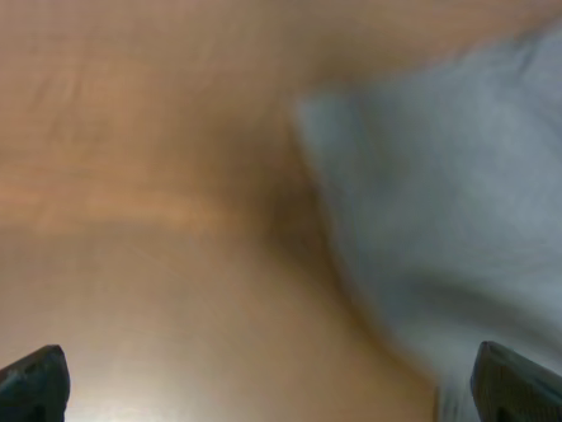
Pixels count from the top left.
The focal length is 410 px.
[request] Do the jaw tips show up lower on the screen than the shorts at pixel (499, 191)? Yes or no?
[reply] yes
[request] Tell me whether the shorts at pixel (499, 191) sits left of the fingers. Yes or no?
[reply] no
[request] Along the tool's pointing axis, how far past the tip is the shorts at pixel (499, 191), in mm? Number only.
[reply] 211
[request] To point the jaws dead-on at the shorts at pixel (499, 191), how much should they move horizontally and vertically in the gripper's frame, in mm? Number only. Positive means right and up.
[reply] 167, -29
